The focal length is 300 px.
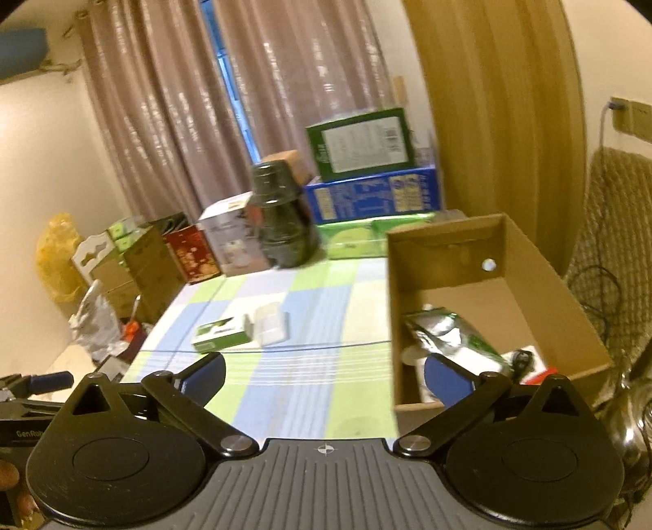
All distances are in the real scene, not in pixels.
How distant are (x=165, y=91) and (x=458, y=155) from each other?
159.8 centimetres

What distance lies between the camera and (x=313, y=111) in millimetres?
1406

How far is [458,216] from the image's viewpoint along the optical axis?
2.425 ft

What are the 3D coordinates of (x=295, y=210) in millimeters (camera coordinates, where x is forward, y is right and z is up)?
(683, -65, 166)

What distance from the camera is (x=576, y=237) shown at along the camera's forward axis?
754mm

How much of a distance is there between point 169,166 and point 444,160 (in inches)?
60.44

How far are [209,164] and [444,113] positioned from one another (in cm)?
136.6

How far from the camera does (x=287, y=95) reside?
1.350 metres

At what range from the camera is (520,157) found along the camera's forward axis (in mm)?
661

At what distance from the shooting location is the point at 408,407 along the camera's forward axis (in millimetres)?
223

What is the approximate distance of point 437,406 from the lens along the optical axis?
21.5cm

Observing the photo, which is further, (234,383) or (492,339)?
(234,383)

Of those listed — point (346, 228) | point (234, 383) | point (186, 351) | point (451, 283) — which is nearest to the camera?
point (234, 383)

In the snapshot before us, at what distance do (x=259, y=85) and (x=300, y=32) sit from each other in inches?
14.40

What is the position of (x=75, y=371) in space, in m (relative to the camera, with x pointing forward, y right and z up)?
(1.053, -1.176, -0.416)

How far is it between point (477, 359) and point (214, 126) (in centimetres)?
166.6

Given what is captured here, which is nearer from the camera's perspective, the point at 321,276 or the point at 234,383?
the point at 234,383

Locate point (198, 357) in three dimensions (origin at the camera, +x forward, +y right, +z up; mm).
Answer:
(559, -248, -146)

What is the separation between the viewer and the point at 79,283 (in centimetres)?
126.0

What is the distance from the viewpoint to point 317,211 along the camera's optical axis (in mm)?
658

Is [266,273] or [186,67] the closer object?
[266,273]

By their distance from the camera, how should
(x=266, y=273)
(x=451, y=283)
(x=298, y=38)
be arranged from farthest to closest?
(x=298, y=38) > (x=266, y=273) > (x=451, y=283)

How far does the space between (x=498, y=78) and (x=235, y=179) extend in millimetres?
1438
